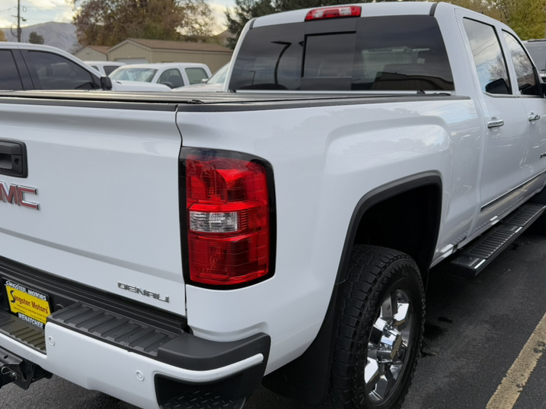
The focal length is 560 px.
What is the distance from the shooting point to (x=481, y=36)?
3892mm

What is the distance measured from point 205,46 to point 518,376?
40.4 meters

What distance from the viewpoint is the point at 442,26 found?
349 cm

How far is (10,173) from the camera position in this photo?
2235 mm

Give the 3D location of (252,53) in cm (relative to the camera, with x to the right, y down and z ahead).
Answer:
(-16, -114, 426)

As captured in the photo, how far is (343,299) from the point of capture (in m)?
2.30

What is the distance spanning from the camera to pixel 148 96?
228 centimetres

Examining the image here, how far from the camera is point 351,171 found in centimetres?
213

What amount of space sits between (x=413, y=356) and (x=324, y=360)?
80cm

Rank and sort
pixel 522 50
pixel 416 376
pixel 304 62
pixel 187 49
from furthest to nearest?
pixel 187 49 > pixel 522 50 > pixel 304 62 > pixel 416 376

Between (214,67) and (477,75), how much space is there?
3837 centimetres

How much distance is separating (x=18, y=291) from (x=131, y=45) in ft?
126

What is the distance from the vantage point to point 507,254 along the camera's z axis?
18.1 feet

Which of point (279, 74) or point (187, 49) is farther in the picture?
point (187, 49)

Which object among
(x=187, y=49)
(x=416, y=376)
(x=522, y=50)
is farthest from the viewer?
(x=187, y=49)

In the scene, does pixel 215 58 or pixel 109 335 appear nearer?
pixel 109 335

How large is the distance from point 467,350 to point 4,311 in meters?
2.68

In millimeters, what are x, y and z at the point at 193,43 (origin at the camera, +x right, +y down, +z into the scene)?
(-5836, -11833, 41439)

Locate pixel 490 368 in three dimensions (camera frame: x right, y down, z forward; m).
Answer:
(1.27, 0.96, 3.32)

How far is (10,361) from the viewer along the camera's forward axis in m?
2.27

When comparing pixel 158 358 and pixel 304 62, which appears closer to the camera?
pixel 158 358

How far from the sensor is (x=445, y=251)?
3223mm

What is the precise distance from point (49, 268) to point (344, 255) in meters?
1.18
